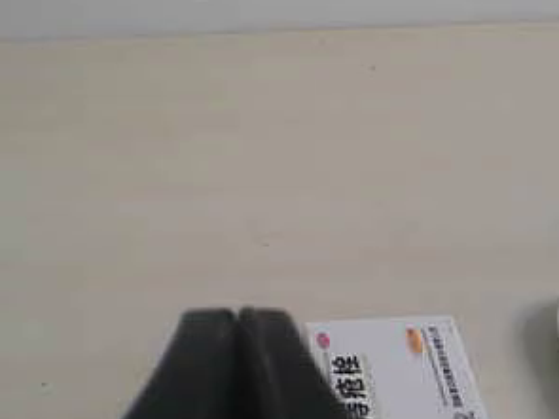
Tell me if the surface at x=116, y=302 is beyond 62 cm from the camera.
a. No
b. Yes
a.
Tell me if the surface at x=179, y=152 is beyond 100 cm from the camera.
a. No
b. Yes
a.
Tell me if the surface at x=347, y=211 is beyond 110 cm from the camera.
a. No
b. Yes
a.
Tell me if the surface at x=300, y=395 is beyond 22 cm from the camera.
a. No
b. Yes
a.
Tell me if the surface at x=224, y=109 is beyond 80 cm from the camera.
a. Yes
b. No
b.
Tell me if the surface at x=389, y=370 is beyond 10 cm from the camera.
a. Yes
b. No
a.
